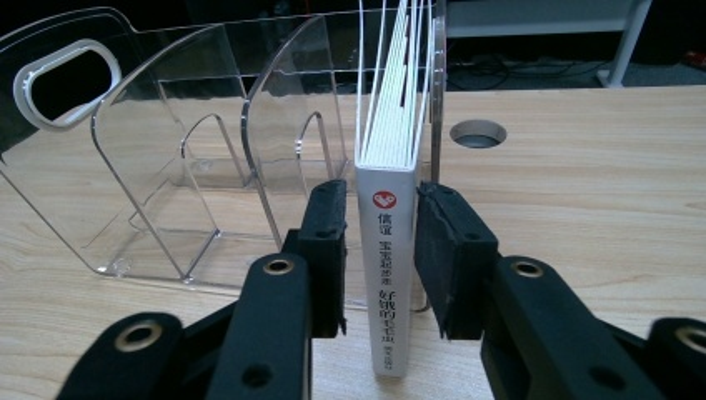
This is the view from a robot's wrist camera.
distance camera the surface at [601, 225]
~23.8 centimeters.
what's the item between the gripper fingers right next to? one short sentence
It's next to a clear plastic divider on the rack.
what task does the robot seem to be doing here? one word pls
Shelving
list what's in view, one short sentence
A white book, a clear divided rack, black gripper fingers, a light wood table with a round hole, and some cables and a white table leg in the background.
